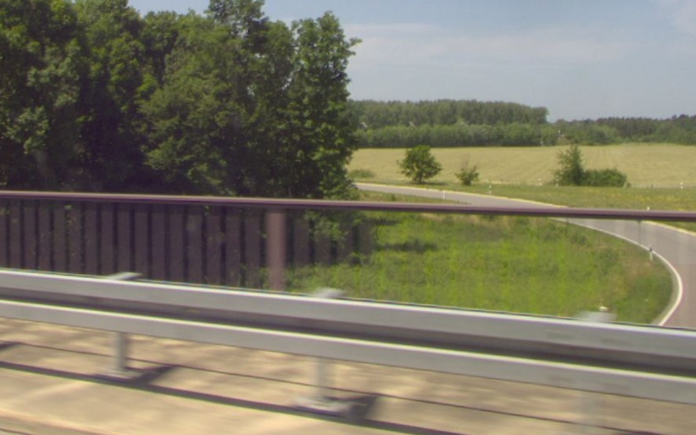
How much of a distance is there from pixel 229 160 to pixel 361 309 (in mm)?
13791

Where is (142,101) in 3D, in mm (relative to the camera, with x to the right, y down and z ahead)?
(-10487, -5723, 41709)

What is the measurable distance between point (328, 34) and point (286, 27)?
441 inches

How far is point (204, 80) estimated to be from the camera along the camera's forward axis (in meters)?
42.2

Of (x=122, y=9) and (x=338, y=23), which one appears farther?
(x=338, y=23)

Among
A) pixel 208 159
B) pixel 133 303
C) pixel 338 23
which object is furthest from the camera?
pixel 338 23

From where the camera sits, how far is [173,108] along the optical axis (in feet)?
130

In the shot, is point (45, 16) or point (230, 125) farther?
point (230, 125)

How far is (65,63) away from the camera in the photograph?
34.9m

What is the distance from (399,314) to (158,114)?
14.8 meters

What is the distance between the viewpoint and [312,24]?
56.9m

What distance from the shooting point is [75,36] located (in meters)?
37.7

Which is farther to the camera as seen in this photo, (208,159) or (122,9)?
(122,9)

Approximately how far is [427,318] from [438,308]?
175 centimetres

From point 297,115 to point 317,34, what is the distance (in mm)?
5396

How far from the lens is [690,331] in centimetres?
3874

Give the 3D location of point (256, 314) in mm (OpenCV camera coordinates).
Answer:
(-3861, 3883, 35230)

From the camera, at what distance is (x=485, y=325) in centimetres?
3743

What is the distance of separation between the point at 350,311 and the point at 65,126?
14.9 meters

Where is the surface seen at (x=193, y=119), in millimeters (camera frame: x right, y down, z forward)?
(-7371, -4514, 39540)

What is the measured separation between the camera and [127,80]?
138ft

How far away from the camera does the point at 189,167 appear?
1575 inches

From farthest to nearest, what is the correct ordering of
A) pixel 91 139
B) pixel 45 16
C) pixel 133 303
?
pixel 91 139, pixel 133 303, pixel 45 16
